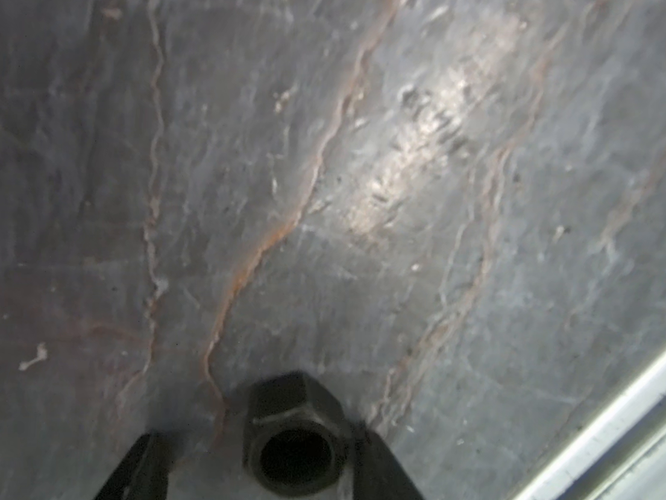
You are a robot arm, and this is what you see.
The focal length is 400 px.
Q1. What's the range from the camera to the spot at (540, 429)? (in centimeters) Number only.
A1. 11.0

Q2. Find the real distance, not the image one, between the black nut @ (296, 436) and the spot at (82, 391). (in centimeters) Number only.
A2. 4.9

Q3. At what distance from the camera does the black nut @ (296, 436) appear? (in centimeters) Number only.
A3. 9.0

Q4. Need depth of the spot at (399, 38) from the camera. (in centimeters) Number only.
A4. 7.3

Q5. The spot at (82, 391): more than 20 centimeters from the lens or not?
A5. nope

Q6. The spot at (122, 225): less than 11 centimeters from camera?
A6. yep

